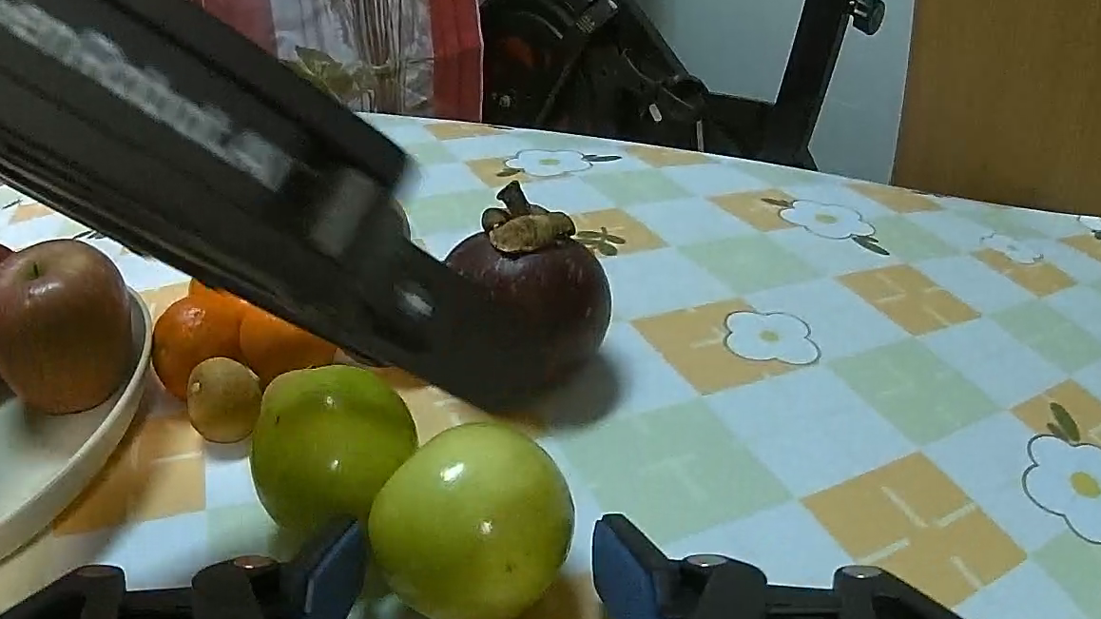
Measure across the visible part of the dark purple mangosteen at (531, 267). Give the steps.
Actual size ~ 5.7 cm
Endpoints: (483, 214), (601, 344)
Apparent size = sqrt((601 - 483)**2 + (344 - 214)**2) = 176 px
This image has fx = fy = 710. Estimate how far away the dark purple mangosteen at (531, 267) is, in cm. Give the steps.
Depth = focal length * actual size / apparent size = 710 * 5.7 / 176 = 23.0 cm
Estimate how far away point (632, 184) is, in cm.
41.0
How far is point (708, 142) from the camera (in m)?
0.994
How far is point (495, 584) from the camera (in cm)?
13.3
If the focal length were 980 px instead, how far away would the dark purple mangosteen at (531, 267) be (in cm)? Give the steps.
Depth = focal length * actual size / apparent size = 980 * 5.7 / 176 = 31.7 cm
